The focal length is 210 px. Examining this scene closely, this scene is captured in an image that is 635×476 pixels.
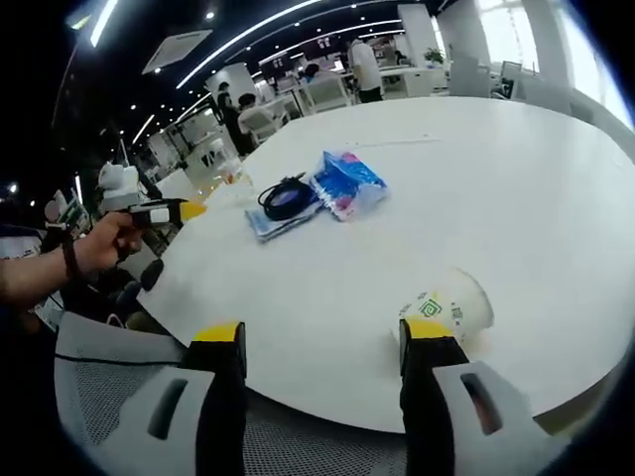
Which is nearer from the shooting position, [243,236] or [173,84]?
[243,236]

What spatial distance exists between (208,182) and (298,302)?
12.577 feet

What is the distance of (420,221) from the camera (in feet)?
0.906

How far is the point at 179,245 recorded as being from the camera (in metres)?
0.499

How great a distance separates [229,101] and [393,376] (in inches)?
152.40

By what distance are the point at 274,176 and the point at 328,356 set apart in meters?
0.496

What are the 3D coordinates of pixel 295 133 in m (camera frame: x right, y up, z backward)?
(-0.112, 0.450, -0.846)

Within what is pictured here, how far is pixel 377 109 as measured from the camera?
0.776m

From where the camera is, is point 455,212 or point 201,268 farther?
point 201,268

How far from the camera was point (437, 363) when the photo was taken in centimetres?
6.2

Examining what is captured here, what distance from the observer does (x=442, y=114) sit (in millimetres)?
558

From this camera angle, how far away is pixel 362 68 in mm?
1906

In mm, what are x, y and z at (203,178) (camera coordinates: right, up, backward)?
(-2408, 1159, -3748)

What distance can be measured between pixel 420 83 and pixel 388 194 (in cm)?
289.0

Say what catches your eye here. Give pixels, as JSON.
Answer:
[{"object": "paper cup", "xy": [450, 310]}]

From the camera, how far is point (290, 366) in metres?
0.193

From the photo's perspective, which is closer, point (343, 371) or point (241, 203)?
point (343, 371)

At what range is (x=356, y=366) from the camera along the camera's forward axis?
0.571 feet
